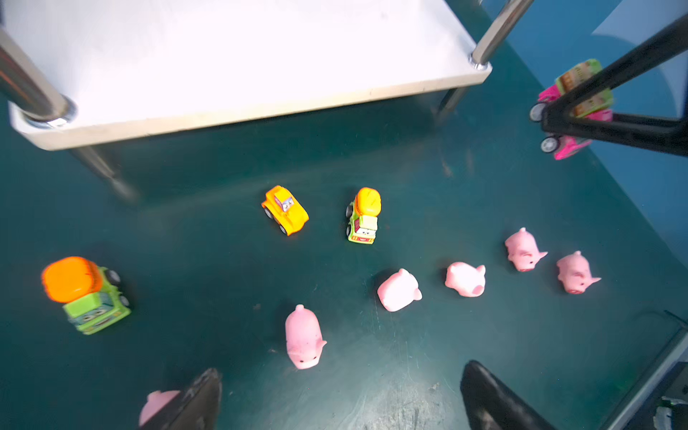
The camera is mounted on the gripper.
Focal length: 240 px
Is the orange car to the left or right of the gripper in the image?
left
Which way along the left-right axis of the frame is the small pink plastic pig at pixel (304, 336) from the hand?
left
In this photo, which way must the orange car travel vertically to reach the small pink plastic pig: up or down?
down
